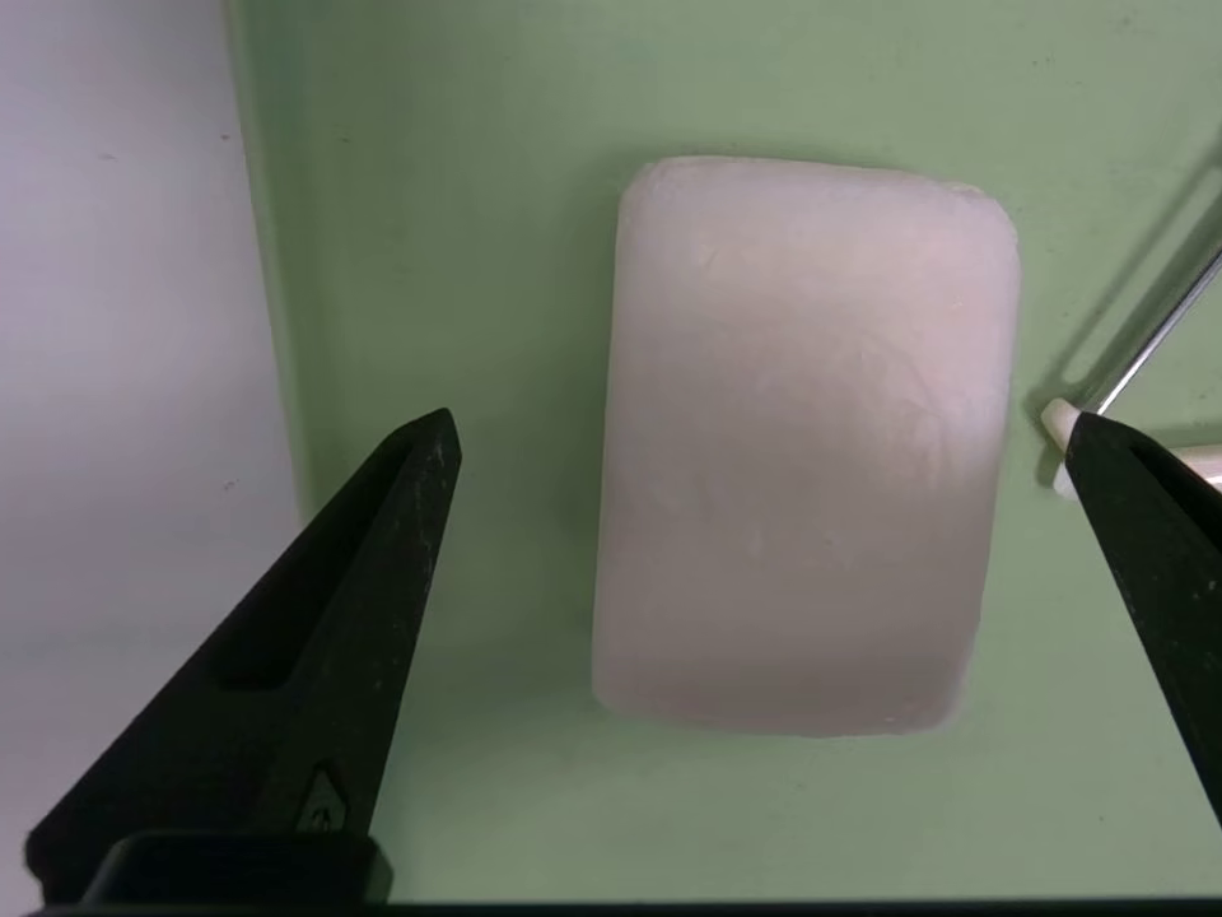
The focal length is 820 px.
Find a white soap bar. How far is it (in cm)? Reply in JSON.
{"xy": [820, 278], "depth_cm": 12.0}
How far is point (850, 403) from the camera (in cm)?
12.2
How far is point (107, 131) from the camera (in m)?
0.144
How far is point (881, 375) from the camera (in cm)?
12.1
